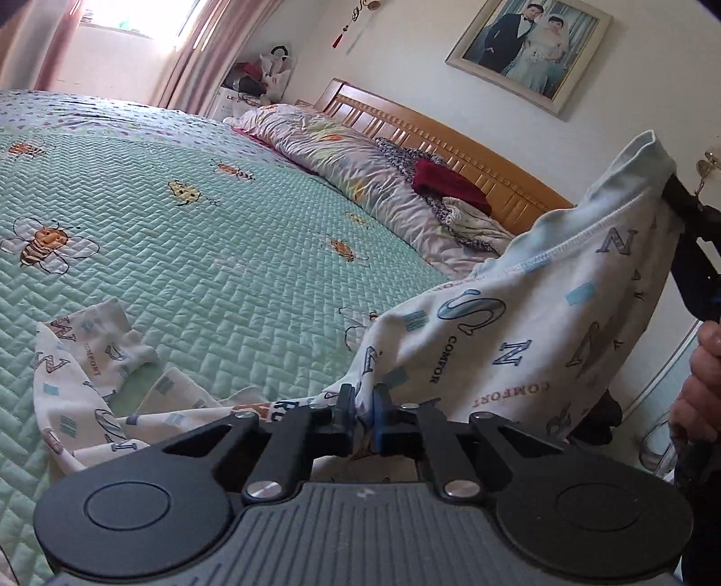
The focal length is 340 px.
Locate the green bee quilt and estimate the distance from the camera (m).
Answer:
(202, 252), 0.417 m

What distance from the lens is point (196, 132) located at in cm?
103.6

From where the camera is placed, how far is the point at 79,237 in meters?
0.288

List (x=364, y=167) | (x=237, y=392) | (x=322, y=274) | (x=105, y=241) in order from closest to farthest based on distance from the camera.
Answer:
1. (x=237, y=392)
2. (x=105, y=241)
3. (x=322, y=274)
4. (x=364, y=167)

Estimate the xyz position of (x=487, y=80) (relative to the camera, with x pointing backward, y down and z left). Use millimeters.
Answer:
(-1441, -1271, -672)

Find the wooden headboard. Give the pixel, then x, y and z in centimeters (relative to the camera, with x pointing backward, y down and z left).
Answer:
(451, 140), at (-149.5, -85.9, -43.2)

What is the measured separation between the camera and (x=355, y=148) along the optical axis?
123.3 cm

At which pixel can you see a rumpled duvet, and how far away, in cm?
(342, 158), 120.2 cm

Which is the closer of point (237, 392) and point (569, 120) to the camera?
point (237, 392)

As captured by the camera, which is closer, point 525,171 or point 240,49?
point 525,171

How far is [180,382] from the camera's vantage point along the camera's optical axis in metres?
0.235

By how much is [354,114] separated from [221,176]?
136.1 centimetres

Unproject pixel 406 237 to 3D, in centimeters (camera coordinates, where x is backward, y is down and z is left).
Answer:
(-109.0, -24.6, -13.8)

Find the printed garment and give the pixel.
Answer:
(518, 334)

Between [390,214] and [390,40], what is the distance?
1.542m

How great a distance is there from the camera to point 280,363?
1.073ft

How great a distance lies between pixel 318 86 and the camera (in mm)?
1991

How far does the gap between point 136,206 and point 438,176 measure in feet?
3.173

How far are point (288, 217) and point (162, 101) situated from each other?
2.028m

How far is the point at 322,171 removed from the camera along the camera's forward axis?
1.241 meters

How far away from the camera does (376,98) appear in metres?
1.680
